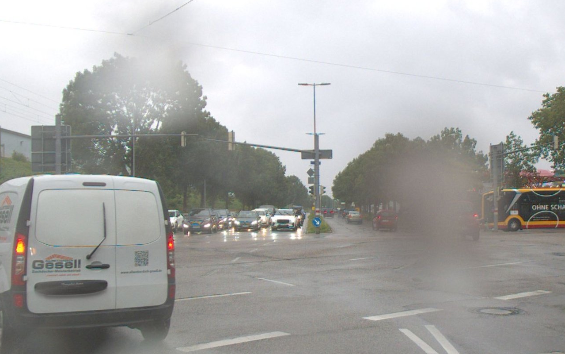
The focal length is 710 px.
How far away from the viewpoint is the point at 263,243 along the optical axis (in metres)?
24.2

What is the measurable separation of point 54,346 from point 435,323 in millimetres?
4886

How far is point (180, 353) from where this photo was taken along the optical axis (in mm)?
7289

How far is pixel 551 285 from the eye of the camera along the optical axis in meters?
13.2

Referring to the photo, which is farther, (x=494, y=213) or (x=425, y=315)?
(x=494, y=213)

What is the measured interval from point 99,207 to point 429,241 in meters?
18.7

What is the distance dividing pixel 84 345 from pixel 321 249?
14.4m

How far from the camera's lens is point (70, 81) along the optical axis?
56.9 metres

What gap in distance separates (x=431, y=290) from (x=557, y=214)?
152 feet

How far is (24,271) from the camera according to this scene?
6.68 metres

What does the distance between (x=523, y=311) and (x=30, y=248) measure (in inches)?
273

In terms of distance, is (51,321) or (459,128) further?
(459,128)

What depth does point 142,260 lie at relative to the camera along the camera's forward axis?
23.5ft

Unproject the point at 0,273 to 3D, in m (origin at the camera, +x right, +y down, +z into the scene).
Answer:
(-2.67, 0.87, 6.90)

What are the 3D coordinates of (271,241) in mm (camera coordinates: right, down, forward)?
(-400, 2220, 25884)

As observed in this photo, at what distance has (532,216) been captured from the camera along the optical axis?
180 ft

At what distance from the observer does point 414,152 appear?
69397 millimetres

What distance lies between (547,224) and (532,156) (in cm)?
1122

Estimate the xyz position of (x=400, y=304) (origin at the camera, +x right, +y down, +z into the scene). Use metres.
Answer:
(1.80, 1.85, 10.74)

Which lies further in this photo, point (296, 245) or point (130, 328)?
point (296, 245)

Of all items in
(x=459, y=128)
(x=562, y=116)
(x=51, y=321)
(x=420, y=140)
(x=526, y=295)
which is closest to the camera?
(x=51, y=321)

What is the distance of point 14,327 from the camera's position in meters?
6.67

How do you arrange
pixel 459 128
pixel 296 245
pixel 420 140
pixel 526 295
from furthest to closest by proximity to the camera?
pixel 459 128
pixel 420 140
pixel 296 245
pixel 526 295
